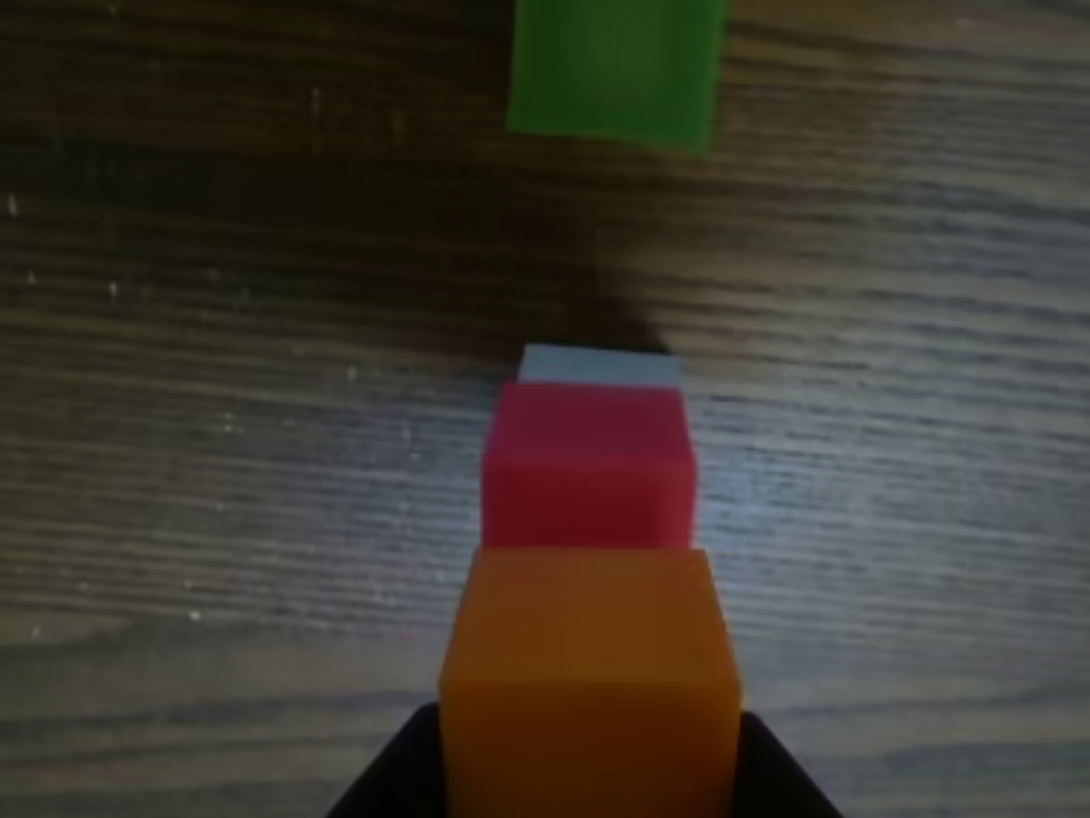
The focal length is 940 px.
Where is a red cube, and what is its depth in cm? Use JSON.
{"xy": [588, 466], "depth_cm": 11.3}
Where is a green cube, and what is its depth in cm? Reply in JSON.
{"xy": [620, 27], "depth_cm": 11.5}
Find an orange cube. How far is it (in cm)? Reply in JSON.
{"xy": [594, 695], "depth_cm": 8.1}
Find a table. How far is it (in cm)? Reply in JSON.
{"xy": [21, 333], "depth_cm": 15.9}
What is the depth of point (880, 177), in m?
0.146
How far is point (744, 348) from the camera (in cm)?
15.7
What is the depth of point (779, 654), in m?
0.180
